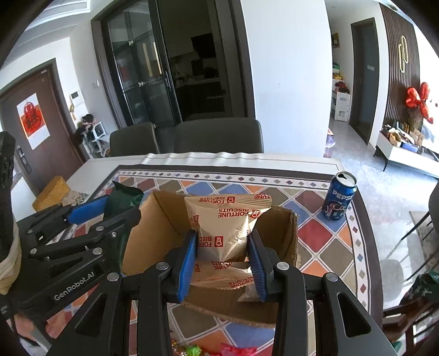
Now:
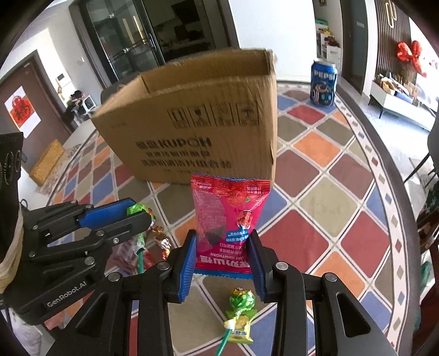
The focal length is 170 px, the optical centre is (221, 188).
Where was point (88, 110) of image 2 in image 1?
[97, 137]
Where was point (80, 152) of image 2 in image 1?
hidden
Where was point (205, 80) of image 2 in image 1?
hidden
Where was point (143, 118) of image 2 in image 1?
hidden
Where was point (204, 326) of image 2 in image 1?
out of view
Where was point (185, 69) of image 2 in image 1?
hidden
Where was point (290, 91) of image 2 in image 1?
[303, 195]
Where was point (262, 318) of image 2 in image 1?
out of view
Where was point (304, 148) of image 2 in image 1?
hidden
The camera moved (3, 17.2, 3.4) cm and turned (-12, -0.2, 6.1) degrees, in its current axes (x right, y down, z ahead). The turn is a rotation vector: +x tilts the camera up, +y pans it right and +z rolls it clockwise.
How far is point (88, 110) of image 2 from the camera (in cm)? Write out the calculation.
Match in image 1: (97, 137)
Lens distortion: too large to triangulate
Depth by eye: about 143.7 cm
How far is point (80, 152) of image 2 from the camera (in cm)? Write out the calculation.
Match in image 1: hidden, so can't triangulate
Depth by eye: about 48.6 cm
